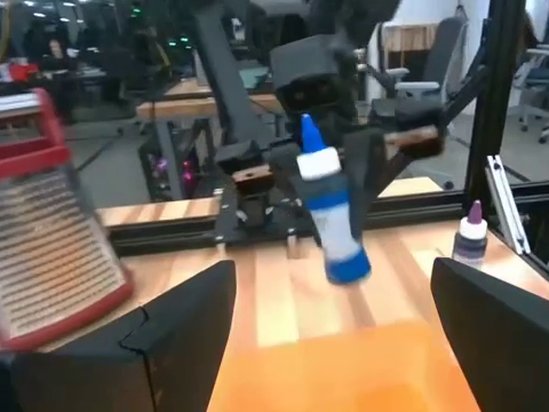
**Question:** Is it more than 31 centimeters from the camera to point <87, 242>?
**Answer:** yes

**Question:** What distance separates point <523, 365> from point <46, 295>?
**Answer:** 46.7 centimeters

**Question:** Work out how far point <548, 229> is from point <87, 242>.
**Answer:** 69.7 centimeters

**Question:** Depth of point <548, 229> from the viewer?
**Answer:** 58.9 centimeters

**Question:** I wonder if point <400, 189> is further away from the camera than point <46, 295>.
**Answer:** yes

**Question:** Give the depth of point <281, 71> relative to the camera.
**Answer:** 26.6 centimeters

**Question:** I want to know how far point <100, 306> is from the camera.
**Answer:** 45.5 centimeters

